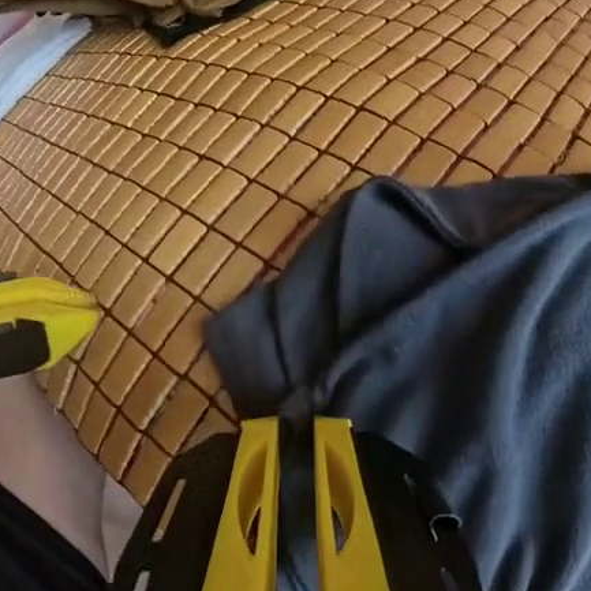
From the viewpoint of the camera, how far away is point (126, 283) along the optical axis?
0.258 m

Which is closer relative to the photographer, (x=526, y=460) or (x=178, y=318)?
(x=526, y=460)

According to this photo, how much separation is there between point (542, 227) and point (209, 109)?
0.259m

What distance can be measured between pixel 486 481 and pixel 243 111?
29.6 cm

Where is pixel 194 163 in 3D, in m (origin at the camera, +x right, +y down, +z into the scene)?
(-0.074, -0.102, 0.285)

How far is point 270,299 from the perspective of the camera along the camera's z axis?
8.07 inches

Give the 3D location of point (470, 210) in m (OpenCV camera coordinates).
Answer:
(0.089, -0.048, 0.192)

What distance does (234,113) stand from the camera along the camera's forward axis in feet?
0.966

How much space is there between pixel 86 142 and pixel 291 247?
0.865ft

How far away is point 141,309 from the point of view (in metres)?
0.245

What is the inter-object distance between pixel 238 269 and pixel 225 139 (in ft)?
0.377

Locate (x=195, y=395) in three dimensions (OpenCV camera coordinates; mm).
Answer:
(-58, 55, 209)

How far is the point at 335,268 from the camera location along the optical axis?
0.196 m

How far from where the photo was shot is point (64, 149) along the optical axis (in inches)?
13.98

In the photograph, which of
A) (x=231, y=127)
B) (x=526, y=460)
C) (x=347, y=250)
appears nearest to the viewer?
(x=526, y=460)

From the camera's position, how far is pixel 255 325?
0.202 m

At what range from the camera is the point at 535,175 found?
0.674ft

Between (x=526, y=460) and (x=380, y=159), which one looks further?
(x=380, y=159)

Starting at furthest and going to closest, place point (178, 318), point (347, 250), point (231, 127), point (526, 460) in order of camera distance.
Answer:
point (231, 127), point (178, 318), point (347, 250), point (526, 460)

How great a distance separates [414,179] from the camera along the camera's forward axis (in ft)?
0.734

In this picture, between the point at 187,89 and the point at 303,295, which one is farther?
the point at 187,89

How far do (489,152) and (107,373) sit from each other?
11.01 inches

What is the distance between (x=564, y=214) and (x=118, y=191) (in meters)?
0.302
